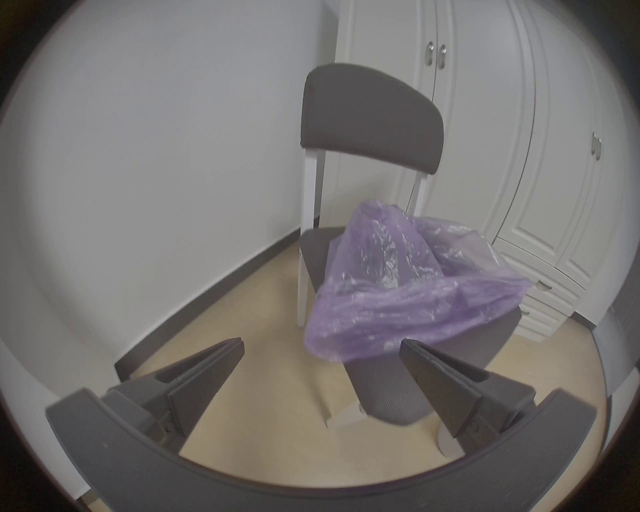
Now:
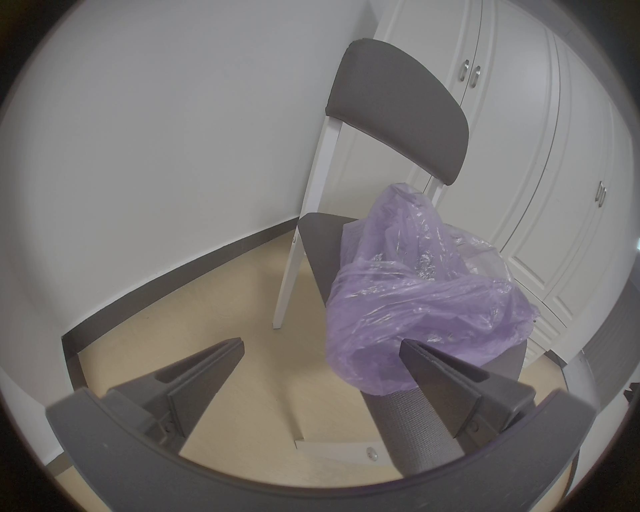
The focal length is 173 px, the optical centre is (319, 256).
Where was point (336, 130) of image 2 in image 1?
[313, 158]
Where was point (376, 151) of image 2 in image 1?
hidden
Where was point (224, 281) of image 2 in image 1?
[250, 293]
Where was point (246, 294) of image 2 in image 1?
[271, 301]
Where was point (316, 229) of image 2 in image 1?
[313, 245]
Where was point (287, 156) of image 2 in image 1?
[285, 171]
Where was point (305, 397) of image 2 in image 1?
[332, 383]
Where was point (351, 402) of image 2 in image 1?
hidden
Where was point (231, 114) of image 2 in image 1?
[227, 149]
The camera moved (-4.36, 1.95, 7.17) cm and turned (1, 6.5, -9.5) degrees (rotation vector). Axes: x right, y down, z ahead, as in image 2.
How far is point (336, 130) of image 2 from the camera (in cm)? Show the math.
In image 1: (313, 158)
Lens distortion: too large to triangulate
Depth ≈ 25.6 cm
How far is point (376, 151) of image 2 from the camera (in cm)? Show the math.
In image 1: hidden, so can't triangulate
Depth ≈ 58.3 cm
